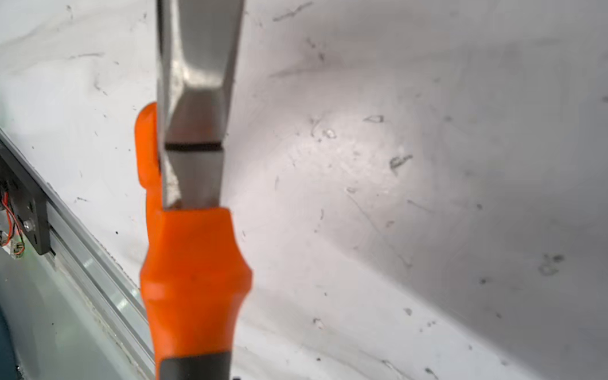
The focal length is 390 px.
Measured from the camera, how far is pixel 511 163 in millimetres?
97

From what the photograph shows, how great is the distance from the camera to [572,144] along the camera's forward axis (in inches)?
3.57

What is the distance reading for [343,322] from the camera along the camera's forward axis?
135mm

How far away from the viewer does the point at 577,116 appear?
0.292 feet

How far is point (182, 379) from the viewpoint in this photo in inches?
2.75

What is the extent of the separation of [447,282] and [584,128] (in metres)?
0.043

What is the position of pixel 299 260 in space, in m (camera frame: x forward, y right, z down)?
(0.138, -0.003, 0.023)

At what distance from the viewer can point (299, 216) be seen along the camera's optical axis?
0.132 meters

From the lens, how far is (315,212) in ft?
0.421

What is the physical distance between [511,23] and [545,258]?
0.046 metres

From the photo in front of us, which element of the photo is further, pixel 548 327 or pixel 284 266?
pixel 284 266

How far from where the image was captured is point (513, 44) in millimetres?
90

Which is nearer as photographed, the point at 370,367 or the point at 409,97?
the point at 409,97

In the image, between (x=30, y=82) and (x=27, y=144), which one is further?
(x=27, y=144)

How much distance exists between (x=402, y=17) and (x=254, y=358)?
0.136m

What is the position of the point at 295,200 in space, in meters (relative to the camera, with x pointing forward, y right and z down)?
(0.131, -0.004, 0.003)

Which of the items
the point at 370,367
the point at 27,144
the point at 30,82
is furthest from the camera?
the point at 27,144

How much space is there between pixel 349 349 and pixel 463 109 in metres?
0.079

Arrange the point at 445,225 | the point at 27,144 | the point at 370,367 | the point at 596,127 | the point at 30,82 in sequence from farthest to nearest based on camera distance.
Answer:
the point at 27,144
the point at 30,82
the point at 370,367
the point at 445,225
the point at 596,127

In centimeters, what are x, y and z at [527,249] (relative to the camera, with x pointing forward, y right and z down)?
(10.1, 4.6, 1.2)

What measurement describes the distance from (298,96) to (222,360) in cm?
7.4

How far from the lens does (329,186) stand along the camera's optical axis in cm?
12.2
